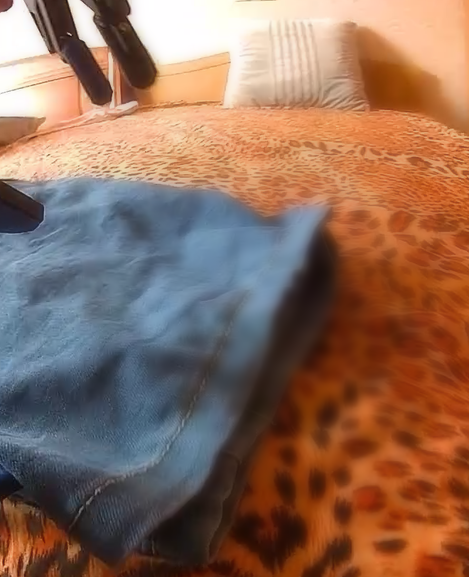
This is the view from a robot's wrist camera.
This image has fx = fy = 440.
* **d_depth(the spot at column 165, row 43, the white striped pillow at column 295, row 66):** 0.25 meters
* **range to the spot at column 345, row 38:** 1.42 meters
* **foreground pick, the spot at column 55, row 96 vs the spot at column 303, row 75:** The spot at column 303, row 75
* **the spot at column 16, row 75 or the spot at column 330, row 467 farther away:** The spot at column 16, row 75
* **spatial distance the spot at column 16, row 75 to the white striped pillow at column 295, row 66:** 1.43 meters
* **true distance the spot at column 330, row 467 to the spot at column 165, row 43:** 2.03 meters
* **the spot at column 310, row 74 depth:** 1.48 meters
